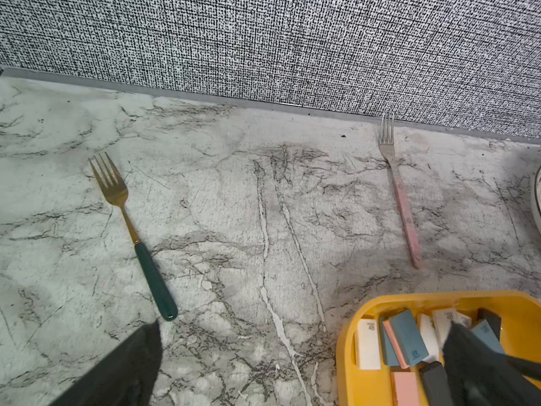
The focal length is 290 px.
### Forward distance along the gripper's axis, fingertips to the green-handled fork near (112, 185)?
about 22.5 centimeters

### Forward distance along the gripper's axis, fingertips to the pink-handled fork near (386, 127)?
about 36.7 centimeters

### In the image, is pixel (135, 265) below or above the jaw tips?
above

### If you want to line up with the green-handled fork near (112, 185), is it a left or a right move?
left

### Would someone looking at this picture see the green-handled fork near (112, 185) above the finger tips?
yes

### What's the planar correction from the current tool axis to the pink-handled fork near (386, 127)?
14.0 centimeters right; 5.7 centimeters down

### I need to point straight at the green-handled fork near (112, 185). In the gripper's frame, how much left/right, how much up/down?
20.8 centimeters left; 7.2 centimeters down

